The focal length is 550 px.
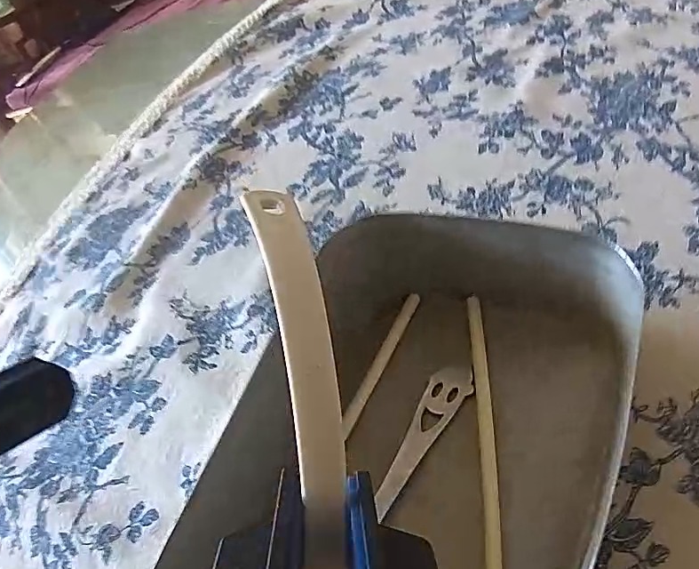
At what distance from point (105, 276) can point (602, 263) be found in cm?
30.2

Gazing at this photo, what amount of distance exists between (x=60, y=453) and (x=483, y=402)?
0.726 feet

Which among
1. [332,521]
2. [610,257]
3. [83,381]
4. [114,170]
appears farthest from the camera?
[114,170]

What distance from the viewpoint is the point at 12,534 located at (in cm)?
23.0

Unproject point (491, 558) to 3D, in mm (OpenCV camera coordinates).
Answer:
(50, 92, 165)

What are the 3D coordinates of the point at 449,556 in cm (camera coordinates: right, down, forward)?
(3.6, 9.4, 17.4)

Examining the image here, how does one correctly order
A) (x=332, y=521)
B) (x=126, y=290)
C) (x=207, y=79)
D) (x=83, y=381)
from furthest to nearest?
(x=207, y=79) > (x=126, y=290) > (x=83, y=381) > (x=332, y=521)

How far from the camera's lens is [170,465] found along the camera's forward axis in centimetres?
23.3

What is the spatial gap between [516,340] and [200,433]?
148 mm

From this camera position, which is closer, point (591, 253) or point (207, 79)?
point (591, 253)

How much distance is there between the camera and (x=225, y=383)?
0.840 feet

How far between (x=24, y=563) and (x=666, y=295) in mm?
338

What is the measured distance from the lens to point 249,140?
39.8 cm

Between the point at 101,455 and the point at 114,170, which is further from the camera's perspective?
the point at 114,170

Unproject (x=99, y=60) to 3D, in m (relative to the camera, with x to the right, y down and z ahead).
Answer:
(-0.384, -0.365, 0.752)

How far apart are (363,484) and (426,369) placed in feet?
0.390

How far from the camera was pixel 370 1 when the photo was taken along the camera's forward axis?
0.509 metres

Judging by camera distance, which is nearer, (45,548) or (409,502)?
(409,502)

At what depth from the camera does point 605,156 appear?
0.934 feet

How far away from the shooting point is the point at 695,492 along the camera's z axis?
0.527 feet

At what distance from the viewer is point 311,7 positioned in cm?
57.2

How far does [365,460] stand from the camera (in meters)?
0.208

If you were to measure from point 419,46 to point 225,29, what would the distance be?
302mm
